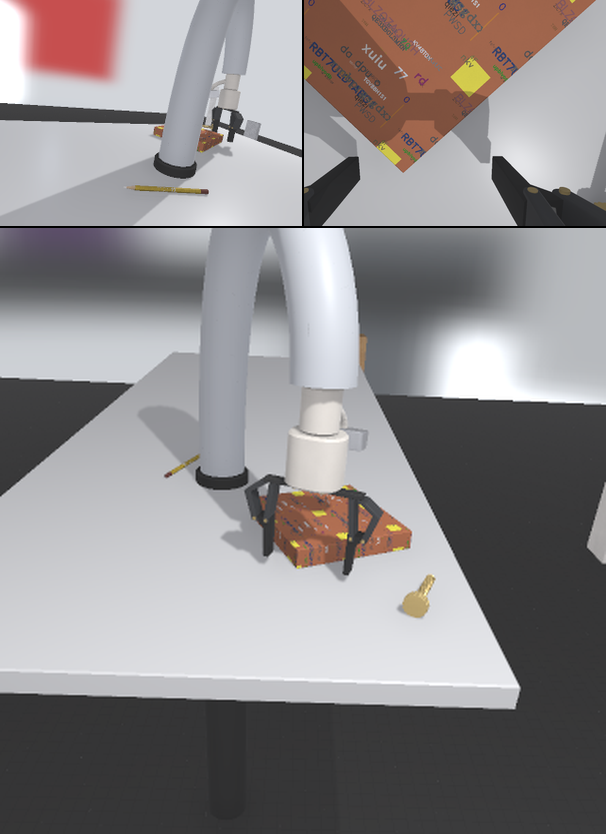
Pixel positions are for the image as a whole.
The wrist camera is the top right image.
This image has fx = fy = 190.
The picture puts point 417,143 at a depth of 0.122 metres.
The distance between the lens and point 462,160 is 0.156 metres.
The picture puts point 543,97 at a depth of 0.150 metres.
